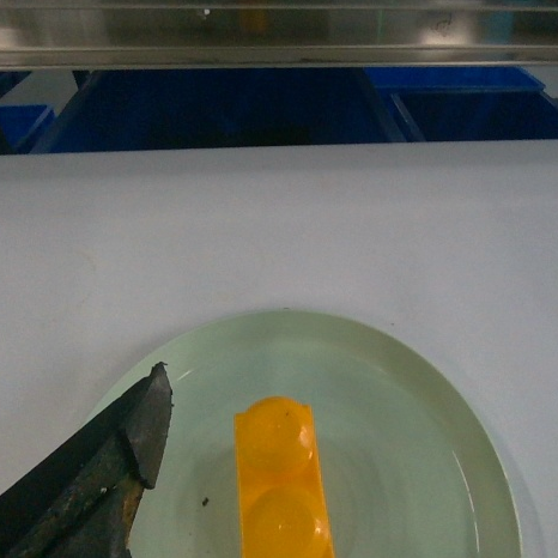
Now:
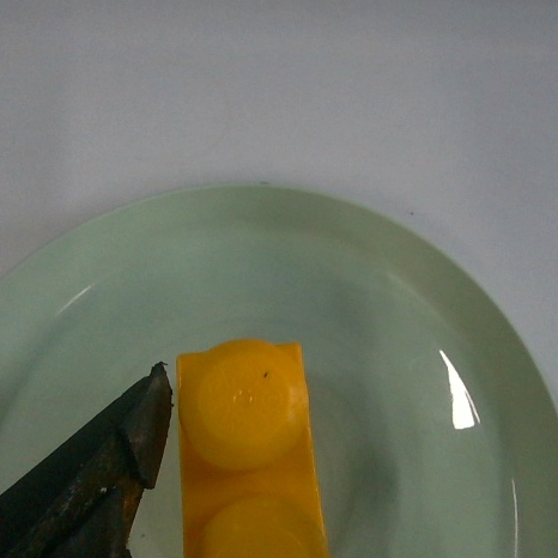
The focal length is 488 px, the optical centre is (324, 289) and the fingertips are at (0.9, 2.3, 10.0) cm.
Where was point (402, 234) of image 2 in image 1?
[383, 337]
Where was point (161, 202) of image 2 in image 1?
[218, 325]
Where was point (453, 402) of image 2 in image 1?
[427, 453]
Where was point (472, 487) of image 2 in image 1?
[443, 514]
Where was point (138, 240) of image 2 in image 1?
[203, 350]
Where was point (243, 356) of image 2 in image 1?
[273, 403]
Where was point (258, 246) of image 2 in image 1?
[283, 352]
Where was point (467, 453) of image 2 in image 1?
[438, 489]
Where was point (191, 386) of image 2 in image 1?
[242, 429]
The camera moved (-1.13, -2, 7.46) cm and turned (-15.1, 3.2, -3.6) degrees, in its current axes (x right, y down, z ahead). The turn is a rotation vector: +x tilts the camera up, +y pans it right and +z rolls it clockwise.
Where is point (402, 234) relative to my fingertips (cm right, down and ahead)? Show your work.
In image 1: (383, 337)
Lens distortion: small
With the camera's turn undone = (383, 337) rotated by (15.1, -3.2, 3.6) degrees = (357, 210)
Parallax in x = 357 - 402 = -45 px
Pixels from centre = 357 - 324 = 33 px
Depth = (focal length * move right - pixels from centre * move ahead) / parallax = (488 * (-1.13) - 33 * 7.46) / (-45) = (-551.44 - 246.18) / (-45) = -797.62 / (-45) = 17.7 cm
Right of the camera = (x - centre x) * depth / focal length = (402 - 324) * 17.7 / 488 = 2.8 cm
Down from the camera = (y - centre y) * depth / focal length = (234 - 289) * 17.7 / 488 = -2.0 cm
From the fingertips = (right, down, depth) - fingertips = (2.8, -2.0, 17.7) - (0.9, 2.3, 10.0) = (1.9, -4.3, 7.7) cm
Between the fingers? no
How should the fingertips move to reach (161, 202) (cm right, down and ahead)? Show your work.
In image 1: (218, 325)
Lens distortion: small
With the camera's turn undone = (218, 325) rotated by (15.1, -3.2, 3.6) degrees = (189, 187)
Parallax in x = 189 - 161 = 28 px
Pixels from centre = 189 - 324 = -135 px
Depth = (focal length * move right - pixels from centre * move ahead) / parallax = (488 * (-1.13) - (-135) * 7.46) / 28 = (-551.44 - (-1007.1)) / 28 = 455.66 / 28 = 16.3 cm
Right of the camera = (x - centre x) * depth / focal length = (161 - 324) * 16.3 / 488 = -5.4 cm
Down from the camera = (y - centre y) * depth / focal length = (202 - 289) * 16.3 / 488 = -2.9 cm
From the fingertips = (right, down, depth) - fingertips = (-5.4, -2.9, 16.3) - (0.9, 2.3, 10.0) = (-6.3, -5.2, 6.3) cm
Between the fingers? no
